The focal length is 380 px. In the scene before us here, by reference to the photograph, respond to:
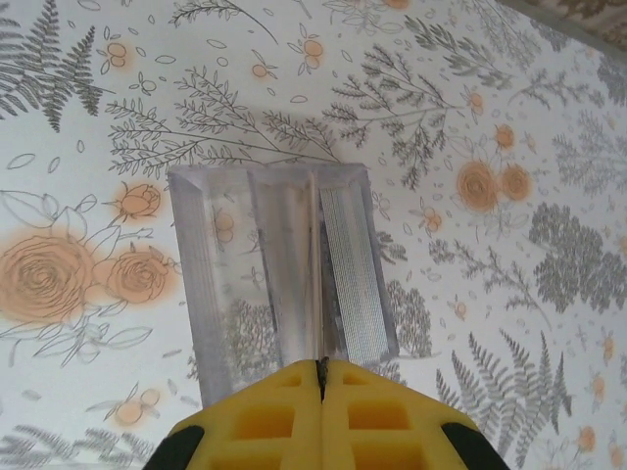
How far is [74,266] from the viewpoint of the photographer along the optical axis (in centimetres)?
18.6

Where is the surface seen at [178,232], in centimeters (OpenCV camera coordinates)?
(-7.4, -0.1, 20.6)

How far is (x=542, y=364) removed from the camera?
0.29 m

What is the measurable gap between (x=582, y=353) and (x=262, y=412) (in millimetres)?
342

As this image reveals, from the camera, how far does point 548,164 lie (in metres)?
0.33

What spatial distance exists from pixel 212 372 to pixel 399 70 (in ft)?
0.78

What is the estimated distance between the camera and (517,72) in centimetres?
32.6

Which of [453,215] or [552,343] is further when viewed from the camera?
[552,343]

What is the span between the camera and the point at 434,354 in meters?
0.26

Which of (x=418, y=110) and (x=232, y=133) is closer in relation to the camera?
(x=232, y=133)

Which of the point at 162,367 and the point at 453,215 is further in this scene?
the point at 453,215

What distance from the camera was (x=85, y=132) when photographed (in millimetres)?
195

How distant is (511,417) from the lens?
278 millimetres

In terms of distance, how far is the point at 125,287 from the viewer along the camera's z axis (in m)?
0.19

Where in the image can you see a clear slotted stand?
[279, 273]

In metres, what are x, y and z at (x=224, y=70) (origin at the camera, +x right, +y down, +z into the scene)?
(-0.055, -0.098, 0.227)

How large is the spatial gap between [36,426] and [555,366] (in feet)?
1.13

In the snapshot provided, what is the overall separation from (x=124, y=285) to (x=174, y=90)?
0.364 feet
